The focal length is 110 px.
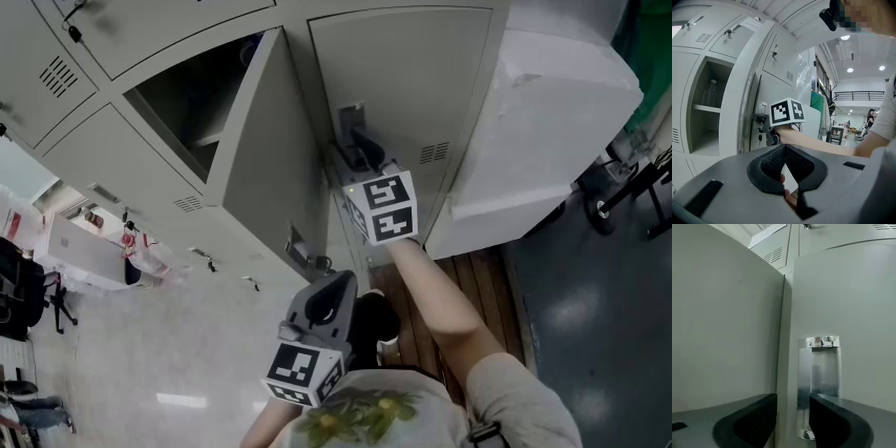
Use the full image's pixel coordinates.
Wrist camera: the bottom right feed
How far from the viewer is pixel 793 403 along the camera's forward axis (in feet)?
0.331

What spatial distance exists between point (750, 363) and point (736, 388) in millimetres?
33

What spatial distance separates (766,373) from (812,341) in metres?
0.078

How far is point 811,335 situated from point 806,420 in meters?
0.098

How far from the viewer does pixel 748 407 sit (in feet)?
0.209

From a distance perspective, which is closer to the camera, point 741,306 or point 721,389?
point 721,389

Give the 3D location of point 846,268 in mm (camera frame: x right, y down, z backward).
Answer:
(89, -100, -127)

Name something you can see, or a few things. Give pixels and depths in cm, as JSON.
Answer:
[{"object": "metal handle", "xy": [819, 371], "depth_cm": 9.9}]

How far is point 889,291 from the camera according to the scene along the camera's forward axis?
3.47 inches

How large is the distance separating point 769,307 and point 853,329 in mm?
122

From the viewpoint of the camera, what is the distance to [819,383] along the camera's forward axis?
0.094m

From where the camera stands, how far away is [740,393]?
0.365 ft

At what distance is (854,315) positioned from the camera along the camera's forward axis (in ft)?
0.341

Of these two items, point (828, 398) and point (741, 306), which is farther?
point (741, 306)

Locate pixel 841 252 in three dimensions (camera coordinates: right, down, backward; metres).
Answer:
(0.094, -0.145, -0.143)

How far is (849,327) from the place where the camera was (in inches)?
4.07

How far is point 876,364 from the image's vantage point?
0.079m

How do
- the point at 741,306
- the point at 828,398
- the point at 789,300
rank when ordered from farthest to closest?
the point at 789,300, the point at 741,306, the point at 828,398
